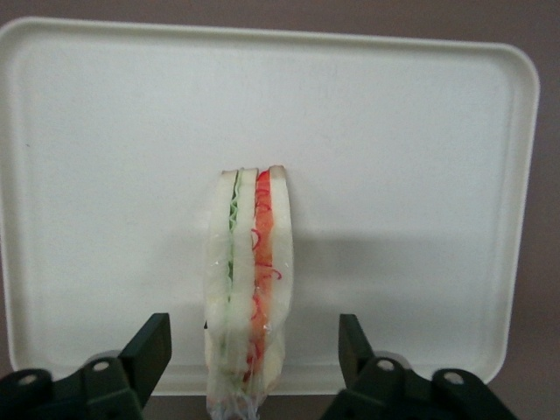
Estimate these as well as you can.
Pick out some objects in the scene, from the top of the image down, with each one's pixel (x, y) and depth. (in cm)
1. white plastic tray: [406, 161]; 24.7 cm
2. wrapped sandwich: [248, 280]; 18.1 cm

